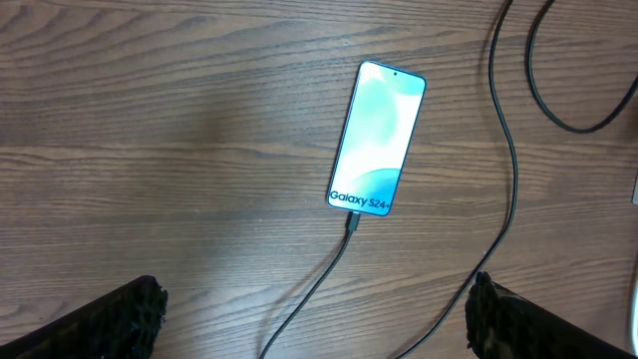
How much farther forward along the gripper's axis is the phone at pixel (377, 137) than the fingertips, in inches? 10.4 inches more.
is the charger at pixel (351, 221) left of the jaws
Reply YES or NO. NO.
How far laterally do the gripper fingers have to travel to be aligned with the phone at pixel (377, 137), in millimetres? 62 millimetres right, roughly.
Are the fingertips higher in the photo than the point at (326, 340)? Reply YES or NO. YES.
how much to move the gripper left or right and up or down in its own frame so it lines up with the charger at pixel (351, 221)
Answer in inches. Move the gripper 1.4 inches right and 5.2 inches down.
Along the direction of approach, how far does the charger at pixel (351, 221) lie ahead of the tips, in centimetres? 23.9 centimetres more.
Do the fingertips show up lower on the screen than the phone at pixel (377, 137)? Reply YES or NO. YES.
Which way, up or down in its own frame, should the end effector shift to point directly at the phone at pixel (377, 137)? To aim directly at the phone at pixel (377, 137), the end effector must shift, in its own frame, down.
